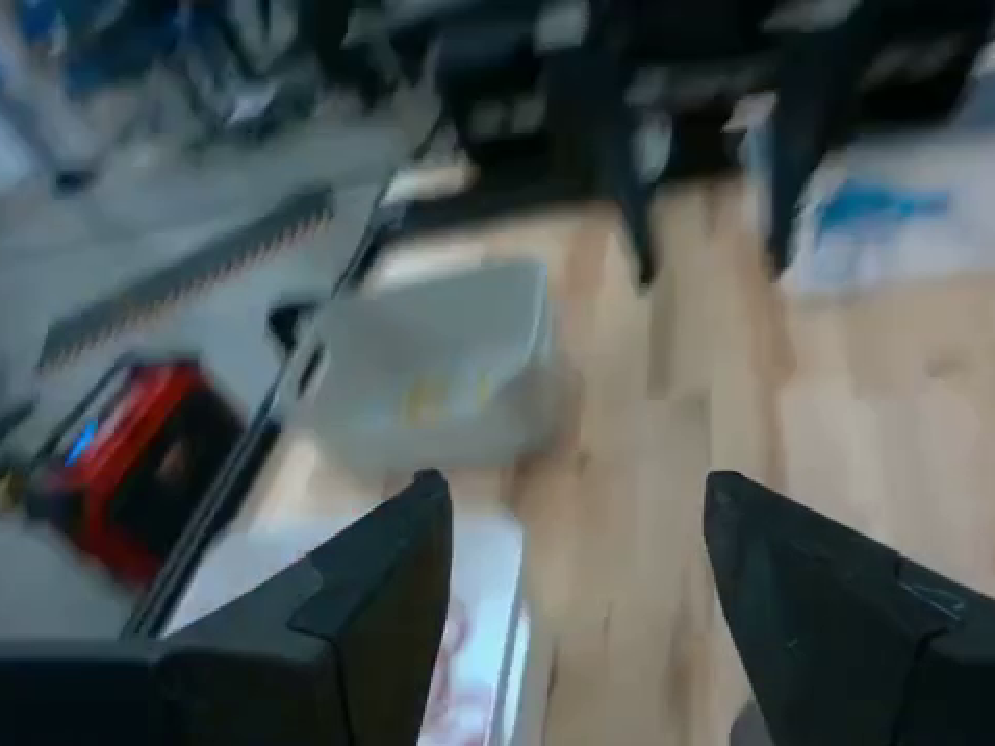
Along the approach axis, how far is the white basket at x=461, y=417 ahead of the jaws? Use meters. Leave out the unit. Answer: 0.325
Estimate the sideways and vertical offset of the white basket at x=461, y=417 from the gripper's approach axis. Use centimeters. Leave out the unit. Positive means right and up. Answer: -5.1, -12.4
